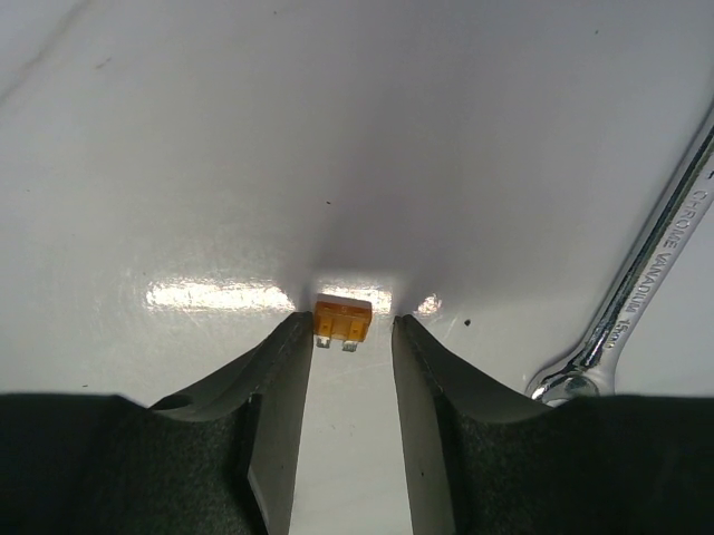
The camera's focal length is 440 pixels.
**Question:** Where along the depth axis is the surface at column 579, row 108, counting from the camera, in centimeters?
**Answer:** 11.7 cm

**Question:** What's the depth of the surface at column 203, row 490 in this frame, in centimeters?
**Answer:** 5.4 cm

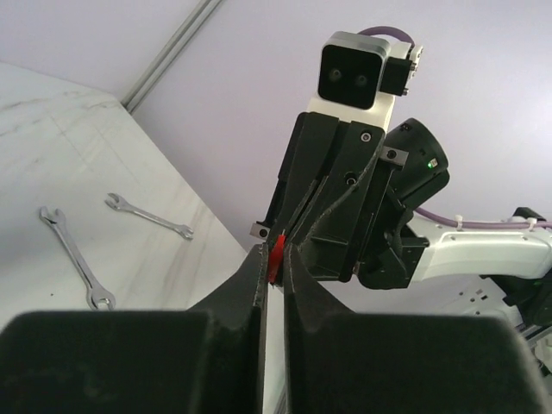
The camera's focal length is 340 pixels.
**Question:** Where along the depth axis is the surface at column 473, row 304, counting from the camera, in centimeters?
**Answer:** 43.8 cm

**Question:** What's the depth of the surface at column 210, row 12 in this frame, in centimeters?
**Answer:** 79.7 cm

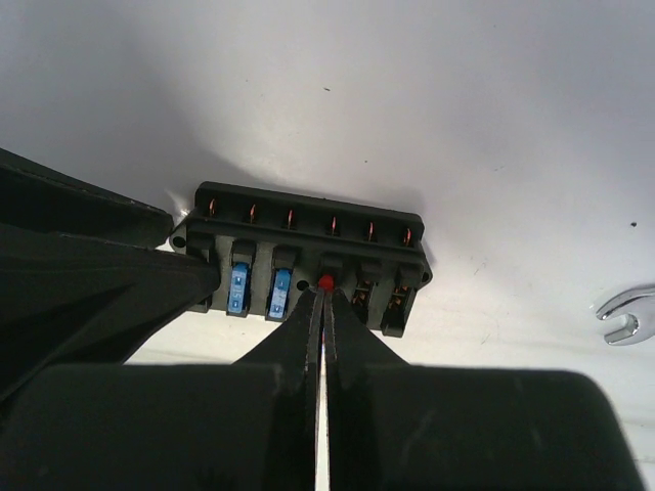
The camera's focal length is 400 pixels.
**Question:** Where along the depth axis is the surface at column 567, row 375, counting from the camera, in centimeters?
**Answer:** 3.4 cm

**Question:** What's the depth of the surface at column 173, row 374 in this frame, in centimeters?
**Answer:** 3.3 cm

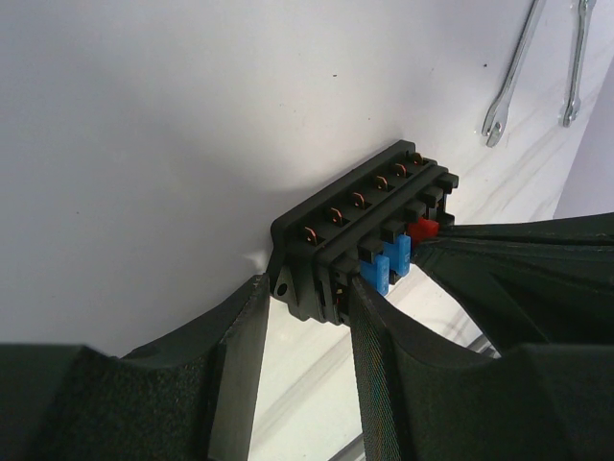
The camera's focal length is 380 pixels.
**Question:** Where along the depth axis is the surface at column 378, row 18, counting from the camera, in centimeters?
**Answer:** 15.3 cm

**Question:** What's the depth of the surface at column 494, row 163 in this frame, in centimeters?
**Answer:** 31.3 cm

